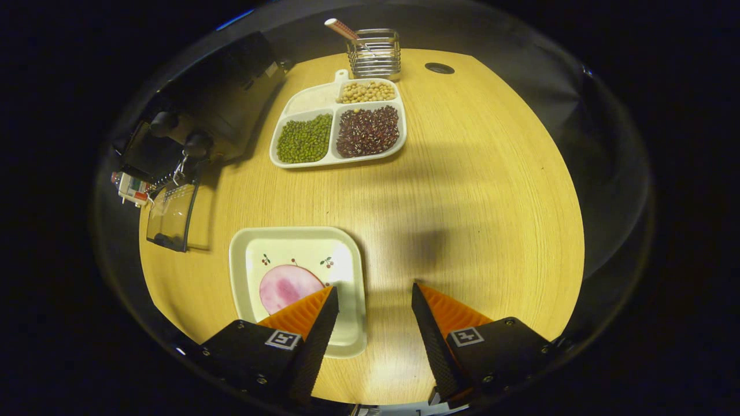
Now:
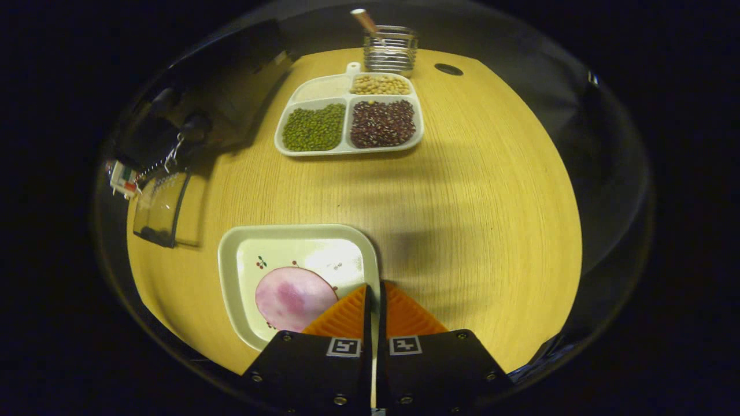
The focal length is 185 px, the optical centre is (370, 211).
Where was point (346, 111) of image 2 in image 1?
[332, 121]
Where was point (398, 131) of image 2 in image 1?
[381, 138]
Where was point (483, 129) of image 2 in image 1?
[472, 128]
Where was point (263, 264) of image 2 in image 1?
[268, 262]
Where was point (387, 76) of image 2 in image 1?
[374, 82]
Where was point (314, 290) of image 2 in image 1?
[307, 285]
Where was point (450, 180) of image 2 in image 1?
[435, 183]
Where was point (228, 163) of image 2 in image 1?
[231, 174]
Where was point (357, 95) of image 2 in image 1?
[343, 104]
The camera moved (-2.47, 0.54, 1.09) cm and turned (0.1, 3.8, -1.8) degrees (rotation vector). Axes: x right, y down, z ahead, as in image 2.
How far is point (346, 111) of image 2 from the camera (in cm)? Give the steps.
Same point in image 1: (332, 121)
Lens distortion: too large to triangulate
Depth by eye ≈ 16.6 cm
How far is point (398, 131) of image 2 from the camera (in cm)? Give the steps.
Same point in image 1: (381, 138)
Lens distortion: too large to triangulate
Depth by eye ≈ 16.6 cm
